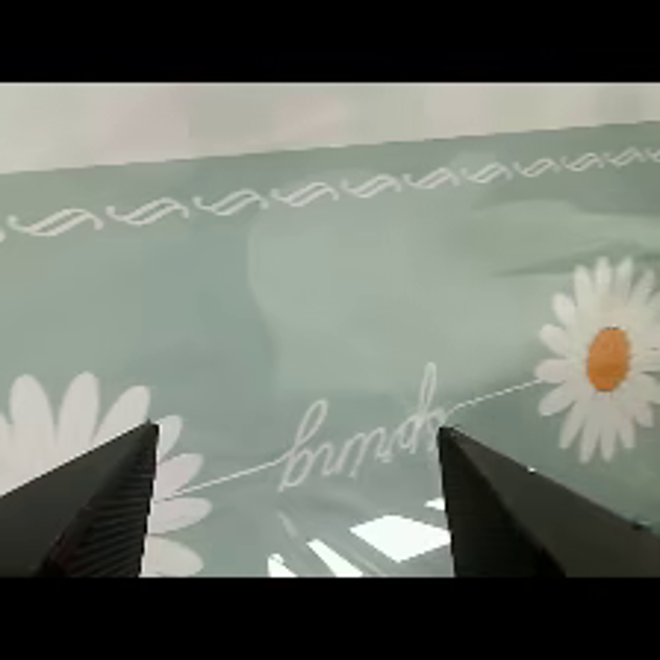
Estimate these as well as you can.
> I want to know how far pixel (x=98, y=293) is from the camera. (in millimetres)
Roughly 267 millimetres.
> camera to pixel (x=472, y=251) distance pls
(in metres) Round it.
Roughly 0.36 metres from the viewpoint.
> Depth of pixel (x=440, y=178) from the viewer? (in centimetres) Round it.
Close to 34 centimetres.
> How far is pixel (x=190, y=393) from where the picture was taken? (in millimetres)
That's 290 millimetres.
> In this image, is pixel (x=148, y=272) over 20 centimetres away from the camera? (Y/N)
Y
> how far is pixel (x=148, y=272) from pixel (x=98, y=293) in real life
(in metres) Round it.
~0.02 metres
